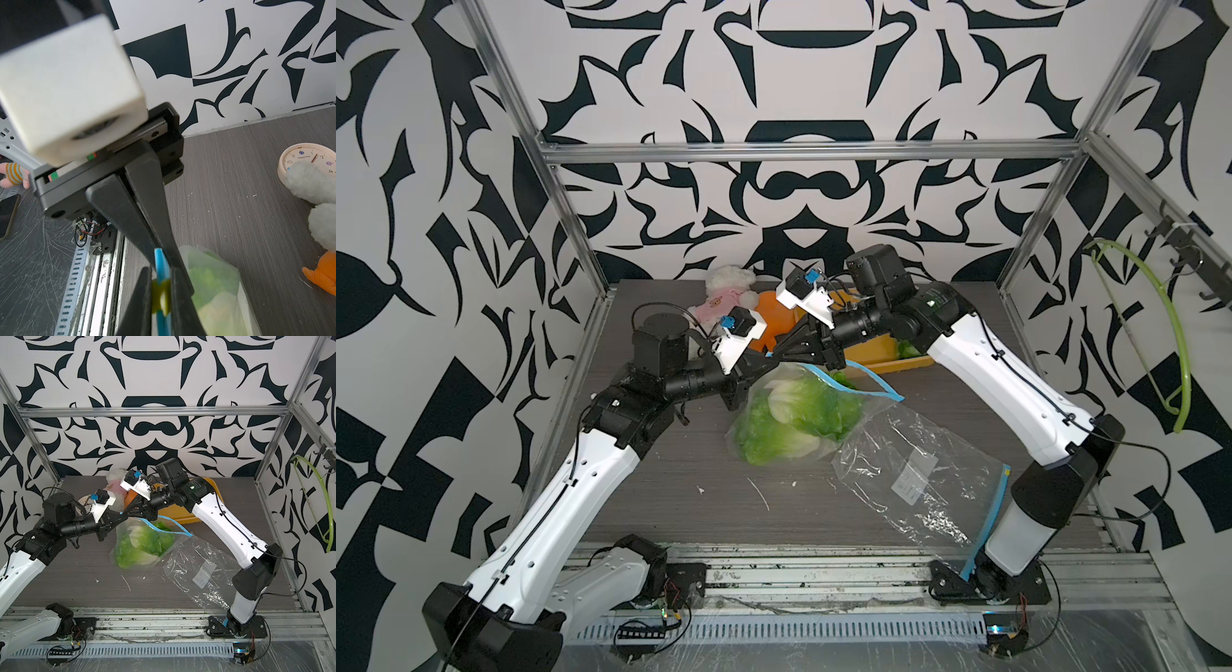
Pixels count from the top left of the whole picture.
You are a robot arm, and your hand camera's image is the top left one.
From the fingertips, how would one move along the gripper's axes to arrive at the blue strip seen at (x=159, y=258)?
left 0.004 m; up 0.006 m; forward 0.005 m
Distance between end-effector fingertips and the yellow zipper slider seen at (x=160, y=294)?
0.013 m
